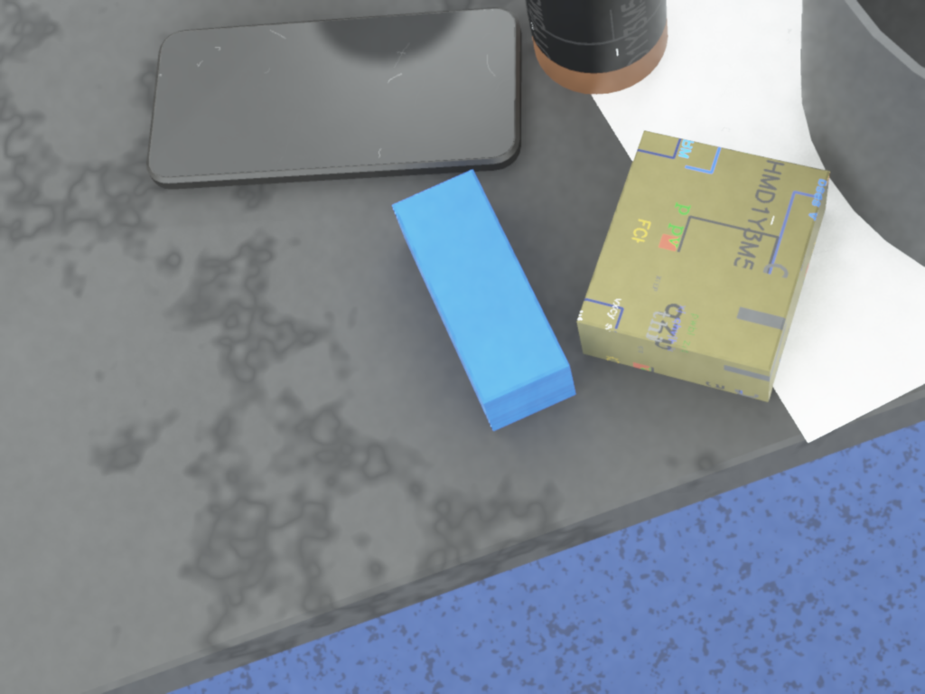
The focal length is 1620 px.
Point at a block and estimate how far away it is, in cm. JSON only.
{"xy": [484, 300], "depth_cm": 57.3}
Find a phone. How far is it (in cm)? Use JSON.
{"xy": [337, 99], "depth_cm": 64.1}
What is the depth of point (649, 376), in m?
0.583
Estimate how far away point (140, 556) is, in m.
0.585
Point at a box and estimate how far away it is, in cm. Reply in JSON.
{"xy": [704, 264], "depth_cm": 56.5}
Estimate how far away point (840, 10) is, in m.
0.507
